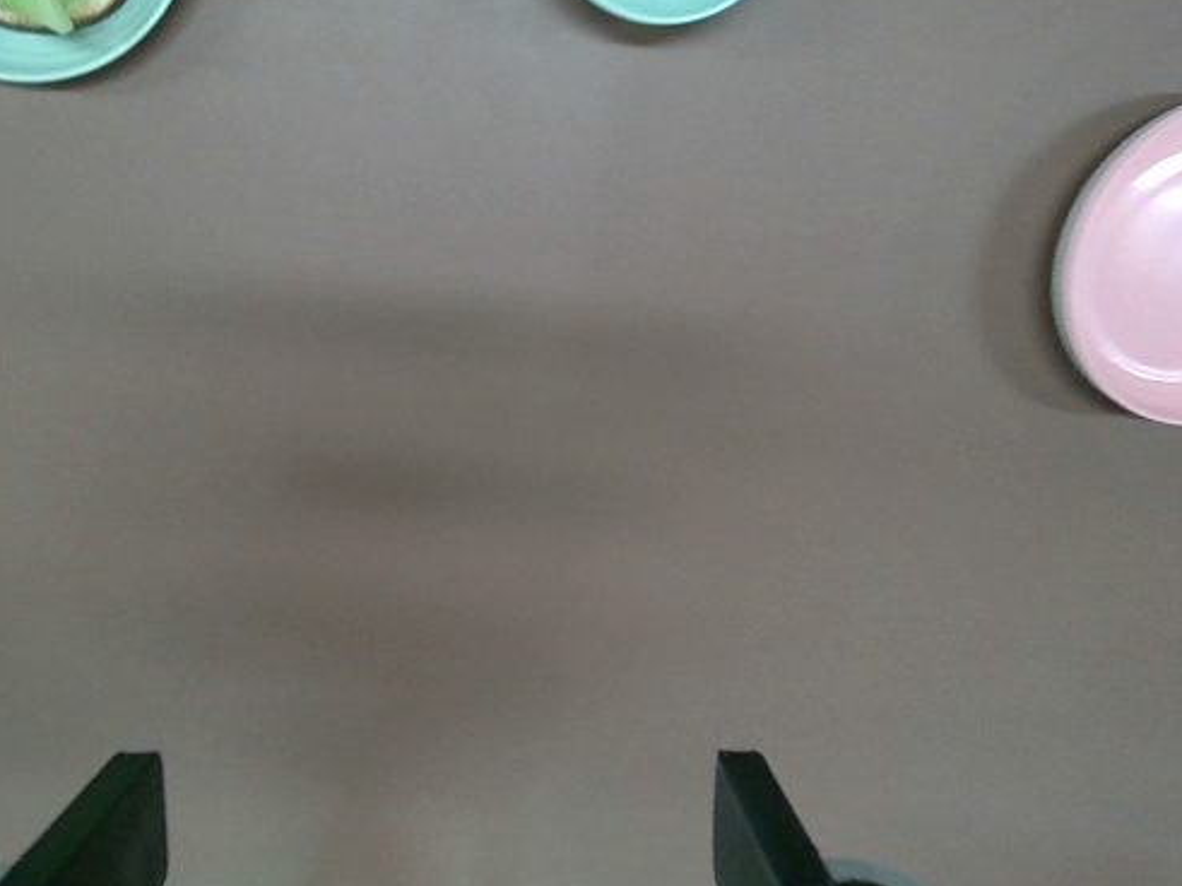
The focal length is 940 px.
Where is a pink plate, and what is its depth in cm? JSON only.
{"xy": [1180, 258], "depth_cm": 56.7}
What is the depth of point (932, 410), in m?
0.60
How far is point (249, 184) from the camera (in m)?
0.55
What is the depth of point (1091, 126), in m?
0.55
